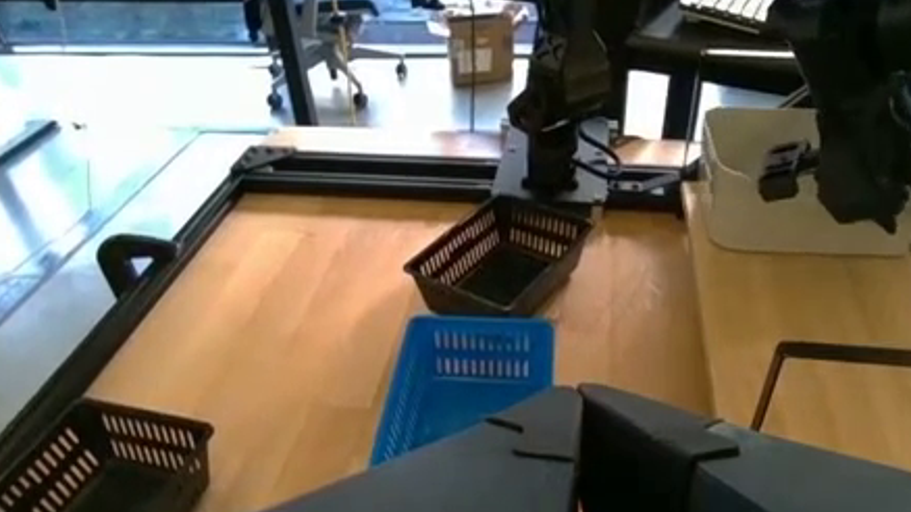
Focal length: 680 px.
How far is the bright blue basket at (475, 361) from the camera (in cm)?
54.1
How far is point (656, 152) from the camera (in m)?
0.914
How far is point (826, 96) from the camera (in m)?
0.469
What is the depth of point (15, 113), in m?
3.379
